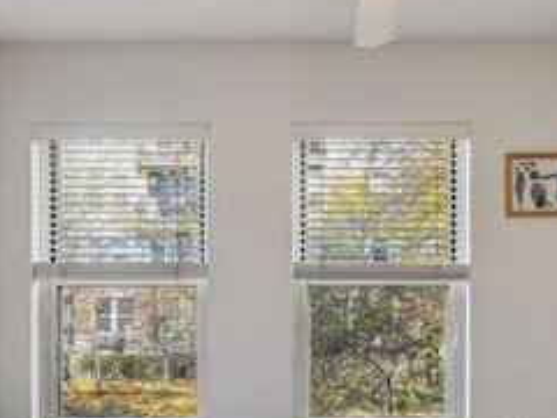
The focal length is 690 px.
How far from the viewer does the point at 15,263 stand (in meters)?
3.79

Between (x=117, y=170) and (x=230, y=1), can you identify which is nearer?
(x=230, y=1)

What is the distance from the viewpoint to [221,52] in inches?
150

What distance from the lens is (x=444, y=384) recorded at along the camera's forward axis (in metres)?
3.66

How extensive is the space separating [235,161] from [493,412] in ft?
6.24

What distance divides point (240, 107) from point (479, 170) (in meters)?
1.31

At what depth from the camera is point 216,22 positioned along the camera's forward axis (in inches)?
138

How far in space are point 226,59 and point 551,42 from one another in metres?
1.72

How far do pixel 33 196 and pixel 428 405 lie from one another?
2.40 meters

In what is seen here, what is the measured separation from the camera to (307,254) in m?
3.72

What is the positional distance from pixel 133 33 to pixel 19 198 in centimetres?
106

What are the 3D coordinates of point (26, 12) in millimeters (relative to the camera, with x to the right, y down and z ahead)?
(-1169, -903, 3462)

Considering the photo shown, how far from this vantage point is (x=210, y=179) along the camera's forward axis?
3726 millimetres

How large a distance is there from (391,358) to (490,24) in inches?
70.5

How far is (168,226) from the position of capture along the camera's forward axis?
3784 mm

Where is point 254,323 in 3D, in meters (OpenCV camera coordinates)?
(-0.12, 0.62, 3.64)

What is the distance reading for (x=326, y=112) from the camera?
3.73 meters

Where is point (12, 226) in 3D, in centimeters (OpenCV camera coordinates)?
(-140, 11, 381)

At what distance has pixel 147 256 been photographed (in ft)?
12.4
